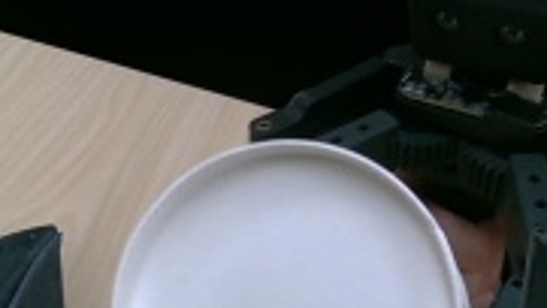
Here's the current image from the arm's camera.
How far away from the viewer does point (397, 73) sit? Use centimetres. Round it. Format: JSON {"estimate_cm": 23}
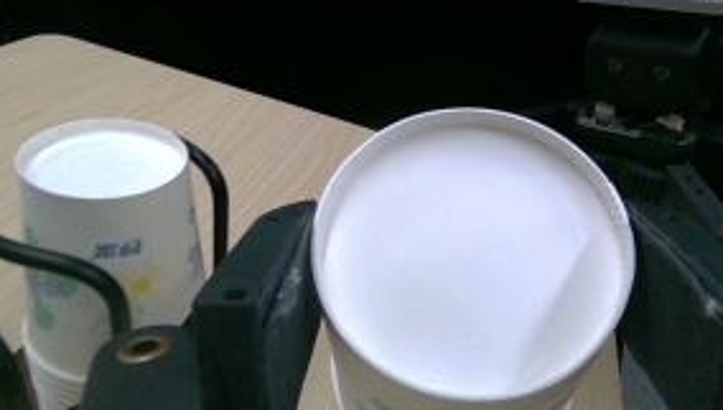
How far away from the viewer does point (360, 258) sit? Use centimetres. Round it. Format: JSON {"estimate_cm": 9}
